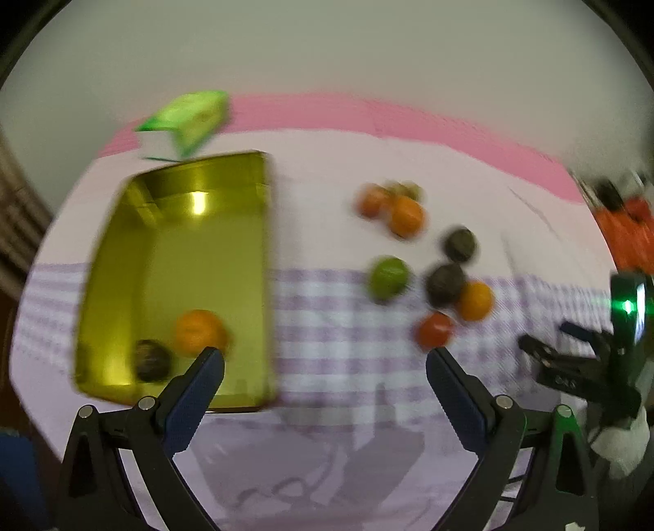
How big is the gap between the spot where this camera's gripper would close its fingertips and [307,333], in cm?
7.2

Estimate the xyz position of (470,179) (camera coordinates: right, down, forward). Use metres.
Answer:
(0.226, -0.155, 0.327)

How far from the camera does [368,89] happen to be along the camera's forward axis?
0.396m

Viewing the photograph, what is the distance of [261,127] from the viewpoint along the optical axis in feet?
1.133

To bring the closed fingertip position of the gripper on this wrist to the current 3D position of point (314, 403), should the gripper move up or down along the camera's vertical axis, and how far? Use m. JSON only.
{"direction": "down", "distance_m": 0.060}

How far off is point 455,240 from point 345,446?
22.1 centimetres

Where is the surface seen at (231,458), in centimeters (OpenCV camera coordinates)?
(-7.1, 13.6, 14.5)

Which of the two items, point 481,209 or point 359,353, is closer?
point 359,353

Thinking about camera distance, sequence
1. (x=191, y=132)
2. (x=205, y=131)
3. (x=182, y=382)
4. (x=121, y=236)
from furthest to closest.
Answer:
(x=205, y=131)
(x=191, y=132)
(x=121, y=236)
(x=182, y=382)

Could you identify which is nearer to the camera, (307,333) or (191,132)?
(307,333)

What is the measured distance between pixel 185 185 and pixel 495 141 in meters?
0.622

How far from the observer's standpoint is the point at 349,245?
24.5cm

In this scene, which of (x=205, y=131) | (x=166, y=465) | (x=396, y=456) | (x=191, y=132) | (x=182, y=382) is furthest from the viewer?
(x=205, y=131)

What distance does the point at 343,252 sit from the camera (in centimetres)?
24.1

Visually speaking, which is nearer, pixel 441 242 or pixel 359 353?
pixel 359 353

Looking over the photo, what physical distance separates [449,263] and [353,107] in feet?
1.194

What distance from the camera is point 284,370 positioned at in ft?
0.606

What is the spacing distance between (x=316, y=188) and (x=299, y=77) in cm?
30.1

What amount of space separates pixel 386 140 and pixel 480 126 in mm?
312

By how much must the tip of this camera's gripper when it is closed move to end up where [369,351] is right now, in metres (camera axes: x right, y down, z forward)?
(0.036, 0.025, 0.067)

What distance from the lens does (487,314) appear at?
197mm

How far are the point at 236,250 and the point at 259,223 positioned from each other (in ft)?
0.126

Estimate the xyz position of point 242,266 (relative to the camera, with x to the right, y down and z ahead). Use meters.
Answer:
(-0.077, -0.010, 0.223)

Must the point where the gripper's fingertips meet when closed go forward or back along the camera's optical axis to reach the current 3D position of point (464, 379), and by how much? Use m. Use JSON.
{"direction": "back", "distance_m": 0.054}

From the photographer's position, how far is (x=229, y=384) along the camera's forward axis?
17.3cm

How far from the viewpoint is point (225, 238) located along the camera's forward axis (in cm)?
23.6

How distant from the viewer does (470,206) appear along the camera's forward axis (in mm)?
296
